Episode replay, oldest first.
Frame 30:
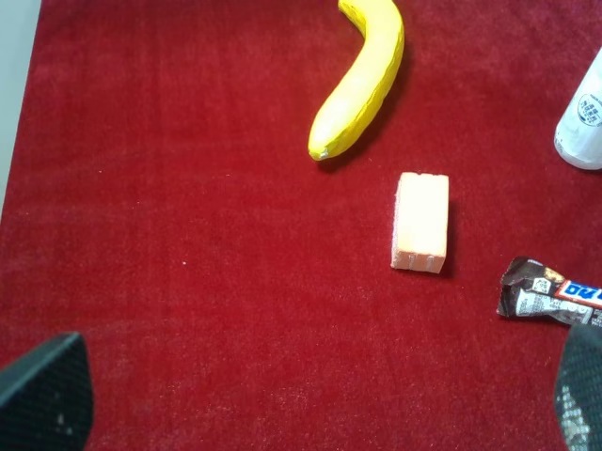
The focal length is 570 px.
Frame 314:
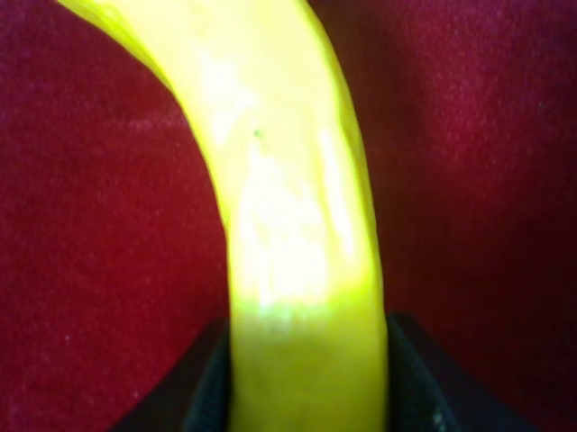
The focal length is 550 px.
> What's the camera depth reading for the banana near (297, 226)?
9.8 centimeters or so.
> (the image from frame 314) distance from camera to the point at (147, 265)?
Depth: 16.5 centimeters.
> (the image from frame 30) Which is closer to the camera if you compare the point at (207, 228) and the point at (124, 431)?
It looks like the point at (124, 431) is nearer.
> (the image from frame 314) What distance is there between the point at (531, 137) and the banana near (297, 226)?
Just about 9.6 centimeters.
